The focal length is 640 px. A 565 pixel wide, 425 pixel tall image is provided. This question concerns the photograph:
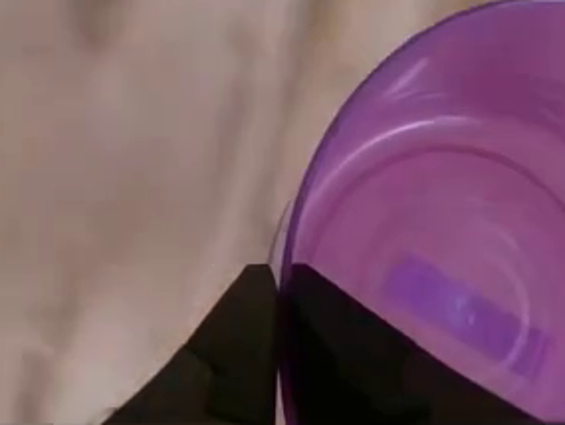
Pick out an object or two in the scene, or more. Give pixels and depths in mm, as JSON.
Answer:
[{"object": "purple bowl", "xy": [552, 217], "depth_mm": 156}]

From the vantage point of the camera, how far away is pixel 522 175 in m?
0.154

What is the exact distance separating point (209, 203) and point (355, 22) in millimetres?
82

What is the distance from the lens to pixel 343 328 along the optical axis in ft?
0.264

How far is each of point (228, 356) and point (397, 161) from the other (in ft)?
0.287

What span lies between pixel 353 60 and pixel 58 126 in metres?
0.104

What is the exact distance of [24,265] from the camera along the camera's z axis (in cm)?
20.4

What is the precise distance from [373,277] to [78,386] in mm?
113

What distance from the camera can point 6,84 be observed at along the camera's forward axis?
20.2cm

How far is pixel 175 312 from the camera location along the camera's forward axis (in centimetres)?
21.4

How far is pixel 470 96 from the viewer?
144 millimetres

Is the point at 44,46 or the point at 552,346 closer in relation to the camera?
the point at 552,346

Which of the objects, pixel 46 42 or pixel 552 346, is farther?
pixel 46 42

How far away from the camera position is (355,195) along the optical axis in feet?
0.481

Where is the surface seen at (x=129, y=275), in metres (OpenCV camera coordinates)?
(-0.051, 0.021, 0.211)

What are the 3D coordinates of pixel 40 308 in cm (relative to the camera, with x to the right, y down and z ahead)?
(-7.9, 3.1, 20.5)

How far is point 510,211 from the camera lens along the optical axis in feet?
0.508

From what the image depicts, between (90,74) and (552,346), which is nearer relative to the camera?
(552,346)
